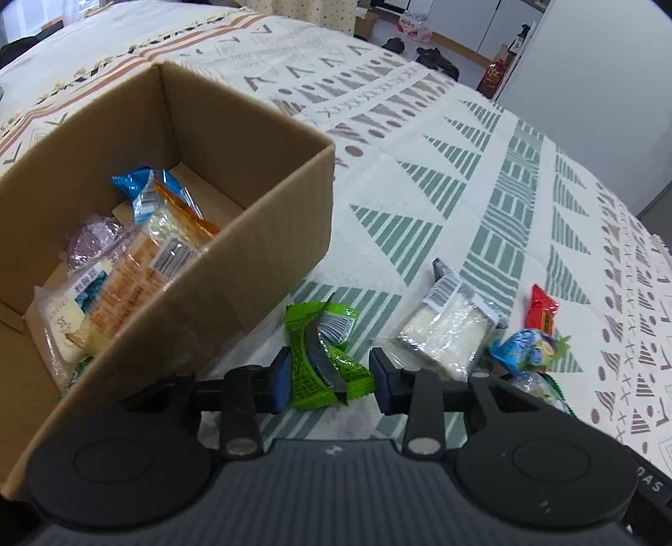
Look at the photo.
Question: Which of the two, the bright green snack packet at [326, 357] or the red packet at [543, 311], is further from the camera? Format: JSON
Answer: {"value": "red packet"}

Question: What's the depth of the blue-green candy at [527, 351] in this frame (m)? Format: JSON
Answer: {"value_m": 0.165}

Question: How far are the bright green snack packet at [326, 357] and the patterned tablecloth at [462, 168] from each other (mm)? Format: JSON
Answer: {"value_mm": 260}

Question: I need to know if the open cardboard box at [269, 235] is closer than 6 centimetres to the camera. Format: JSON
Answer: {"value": false}

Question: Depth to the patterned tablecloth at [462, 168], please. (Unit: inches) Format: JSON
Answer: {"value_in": 11.6}

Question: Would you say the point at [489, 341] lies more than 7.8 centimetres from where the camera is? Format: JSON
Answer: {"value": true}

